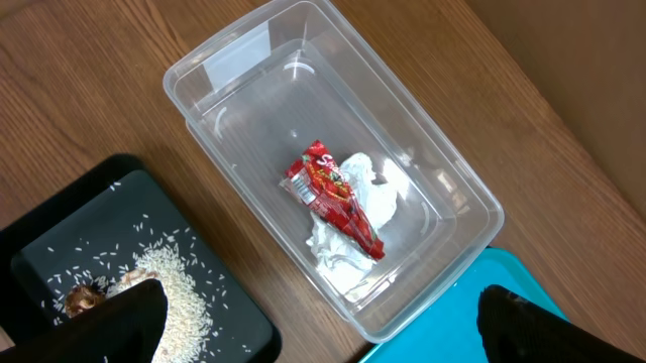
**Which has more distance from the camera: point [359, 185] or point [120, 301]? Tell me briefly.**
Farther: point [359, 185]

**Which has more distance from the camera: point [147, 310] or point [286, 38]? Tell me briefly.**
Farther: point [286, 38]

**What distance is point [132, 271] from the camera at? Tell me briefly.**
35.6 centimetres from the camera.

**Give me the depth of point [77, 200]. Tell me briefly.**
The camera is 35.2 centimetres from point [77, 200].

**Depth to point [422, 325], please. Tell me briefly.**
39.4 centimetres, roughly.

